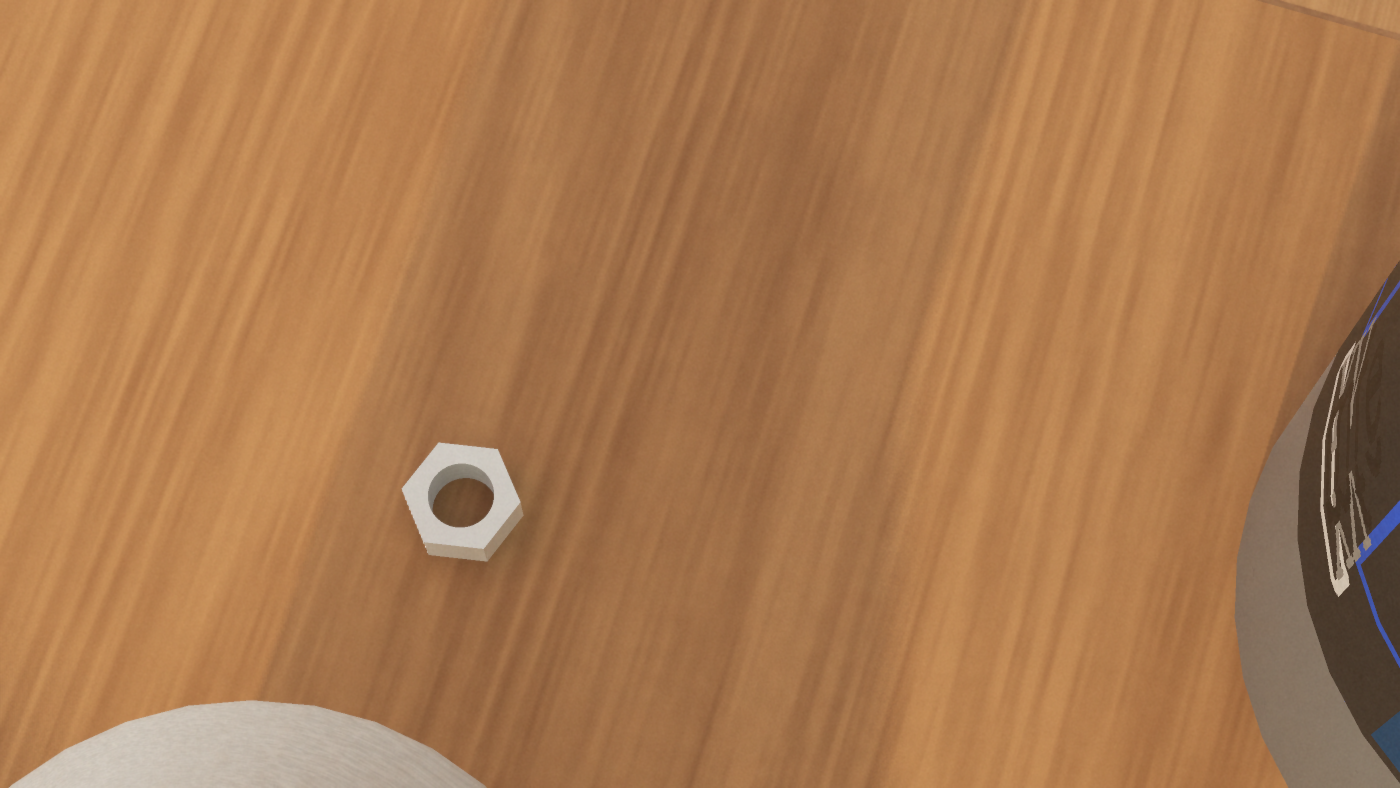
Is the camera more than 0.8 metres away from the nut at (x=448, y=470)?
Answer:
no
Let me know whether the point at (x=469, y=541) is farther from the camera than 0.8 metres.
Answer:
no
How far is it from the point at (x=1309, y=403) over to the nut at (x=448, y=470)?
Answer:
Just about 0.105 metres.
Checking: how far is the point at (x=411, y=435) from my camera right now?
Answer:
Its depth is about 0.369 metres.
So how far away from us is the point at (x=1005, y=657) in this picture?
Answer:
The camera is 0.361 metres from the point at (x=1005, y=657).
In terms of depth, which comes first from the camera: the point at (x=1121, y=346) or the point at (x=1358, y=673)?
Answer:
The point at (x=1358, y=673) is the nearer one.
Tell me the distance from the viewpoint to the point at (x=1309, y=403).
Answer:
0.339 metres from the camera.
